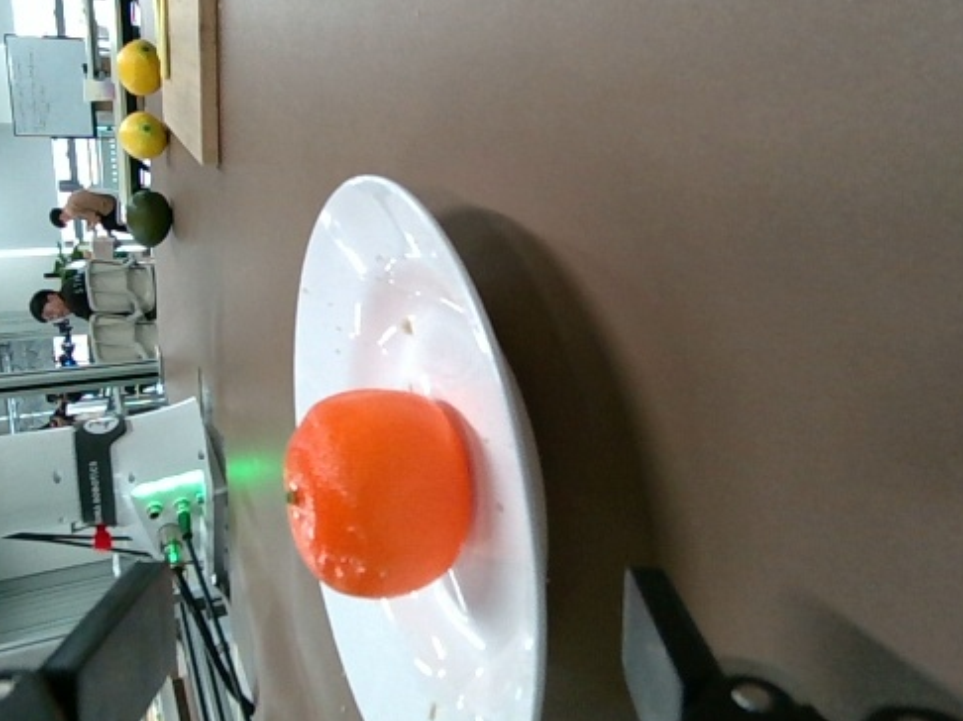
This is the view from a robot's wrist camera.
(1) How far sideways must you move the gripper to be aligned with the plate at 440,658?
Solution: right: 0.6 cm
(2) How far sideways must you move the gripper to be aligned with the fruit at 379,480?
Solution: left: 1.4 cm
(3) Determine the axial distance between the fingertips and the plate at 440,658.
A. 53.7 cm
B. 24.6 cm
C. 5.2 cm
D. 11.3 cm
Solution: D
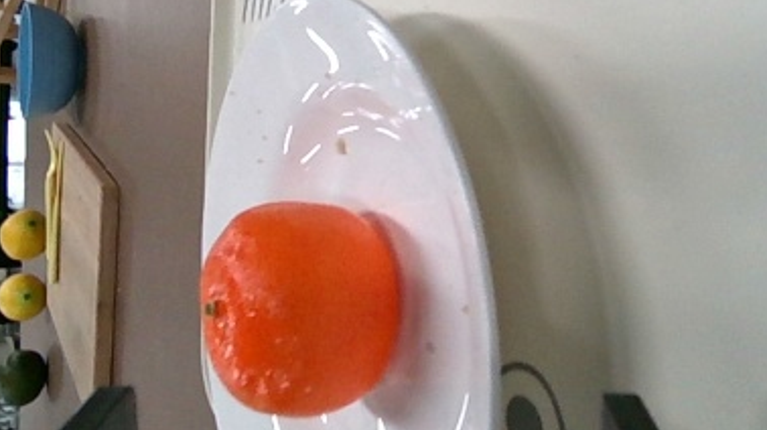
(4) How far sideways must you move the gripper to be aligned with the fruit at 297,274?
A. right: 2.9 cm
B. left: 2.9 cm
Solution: B
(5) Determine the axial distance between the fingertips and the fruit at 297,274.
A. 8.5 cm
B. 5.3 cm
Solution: A
